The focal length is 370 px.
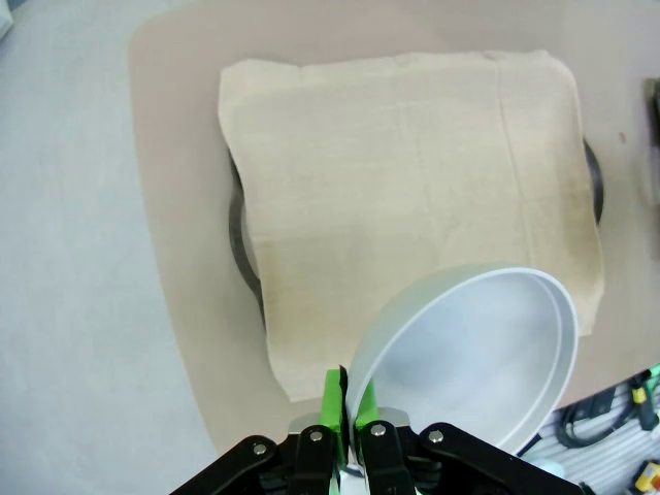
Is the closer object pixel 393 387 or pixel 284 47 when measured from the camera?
pixel 393 387

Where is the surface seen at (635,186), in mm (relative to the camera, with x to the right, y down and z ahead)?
(477, -106, 425)

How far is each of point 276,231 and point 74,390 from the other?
34.4 cm

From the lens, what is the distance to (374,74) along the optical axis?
353 mm

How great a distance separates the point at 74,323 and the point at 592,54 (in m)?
0.788

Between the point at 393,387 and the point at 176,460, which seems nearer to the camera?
the point at 393,387

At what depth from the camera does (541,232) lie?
0.405 m

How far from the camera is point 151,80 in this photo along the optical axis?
1.122 feet

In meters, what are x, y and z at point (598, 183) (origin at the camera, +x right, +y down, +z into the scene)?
(0.378, -0.100, 0.413)

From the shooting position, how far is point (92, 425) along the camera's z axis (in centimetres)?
40.4

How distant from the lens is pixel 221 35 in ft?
1.125

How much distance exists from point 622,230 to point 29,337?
0.850 meters

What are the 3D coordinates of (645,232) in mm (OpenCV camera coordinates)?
(510, -36, 439)

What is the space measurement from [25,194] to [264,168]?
0.994 ft

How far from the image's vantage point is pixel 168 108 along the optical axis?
34.9 centimetres

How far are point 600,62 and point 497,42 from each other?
0.653ft

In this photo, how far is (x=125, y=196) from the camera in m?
0.361

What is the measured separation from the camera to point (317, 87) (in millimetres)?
350

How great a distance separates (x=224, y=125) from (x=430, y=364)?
30.1cm

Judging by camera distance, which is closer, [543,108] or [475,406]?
[475,406]

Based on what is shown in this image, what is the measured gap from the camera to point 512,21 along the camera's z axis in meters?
0.370
